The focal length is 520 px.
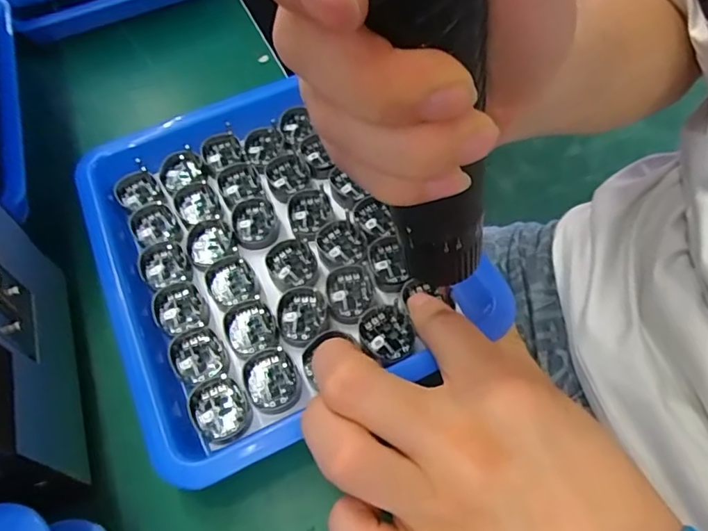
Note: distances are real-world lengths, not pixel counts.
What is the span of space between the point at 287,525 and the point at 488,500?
9.4 cm

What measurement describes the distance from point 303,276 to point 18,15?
0.33 meters

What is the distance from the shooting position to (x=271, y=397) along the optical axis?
0.787 ft

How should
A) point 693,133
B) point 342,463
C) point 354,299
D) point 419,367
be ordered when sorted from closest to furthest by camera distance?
1. point 342,463
2. point 419,367
3. point 354,299
4. point 693,133

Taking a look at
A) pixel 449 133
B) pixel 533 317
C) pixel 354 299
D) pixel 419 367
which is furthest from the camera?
pixel 533 317

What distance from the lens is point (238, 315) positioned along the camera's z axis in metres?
0.26

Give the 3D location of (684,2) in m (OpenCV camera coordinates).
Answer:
(0.183, -0.146, 0.290)

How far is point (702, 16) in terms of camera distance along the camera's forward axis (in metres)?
0.28

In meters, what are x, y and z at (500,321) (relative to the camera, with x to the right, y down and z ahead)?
(0.067, 0.025, 0.239)

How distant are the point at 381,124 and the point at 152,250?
0.625 ft

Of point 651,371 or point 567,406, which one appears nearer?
point 567,406

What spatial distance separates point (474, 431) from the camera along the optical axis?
172mm

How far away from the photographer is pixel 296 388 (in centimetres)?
24.1

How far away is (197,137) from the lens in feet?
1.07

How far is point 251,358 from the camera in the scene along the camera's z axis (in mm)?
250

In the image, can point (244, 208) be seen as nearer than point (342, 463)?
No

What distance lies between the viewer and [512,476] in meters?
0.17

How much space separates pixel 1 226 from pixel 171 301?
0.08 m

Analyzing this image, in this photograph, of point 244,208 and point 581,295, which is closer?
point 244,208

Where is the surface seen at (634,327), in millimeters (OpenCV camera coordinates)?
(171, 38, 321)

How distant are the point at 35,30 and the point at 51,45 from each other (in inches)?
0.71

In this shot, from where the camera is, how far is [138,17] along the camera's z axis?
1.431 ft

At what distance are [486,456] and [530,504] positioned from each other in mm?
20
